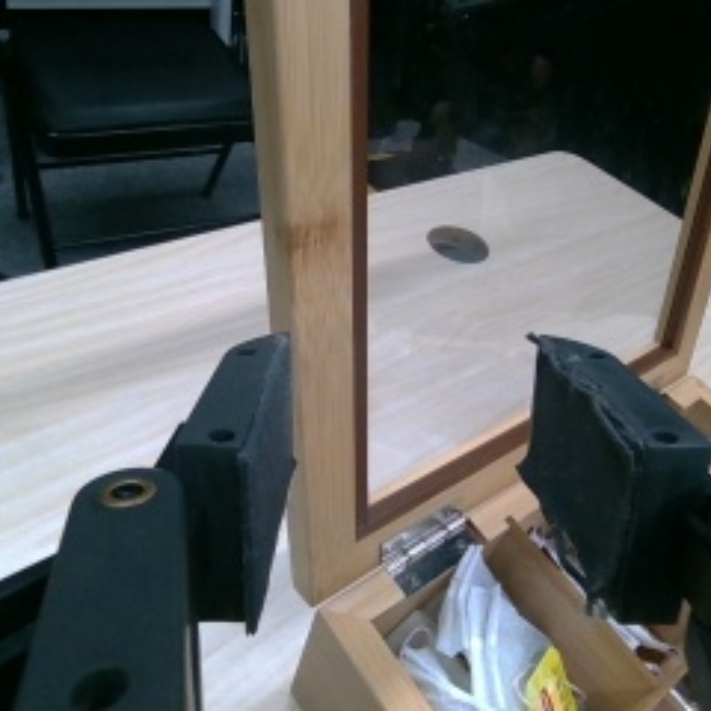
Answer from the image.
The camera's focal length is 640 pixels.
Q1. State whether the yellow tag lies to the right or left of the hinge as seen in the image.
A1. right

Q2. Judging by the photo, is the hinge more to the left or more to the right than the lid?
A2. left

Q3. Where is the hinge vertically in the frame compared to the yellow tag, up or down?
A3. up

Q4. So the gripper opens to 34mm. Is the hinge too wide for it? Reply YES or NO.
A4. NO

Q5. Which direction on screen, down or up, brings the lid to the hinge?
A5. down

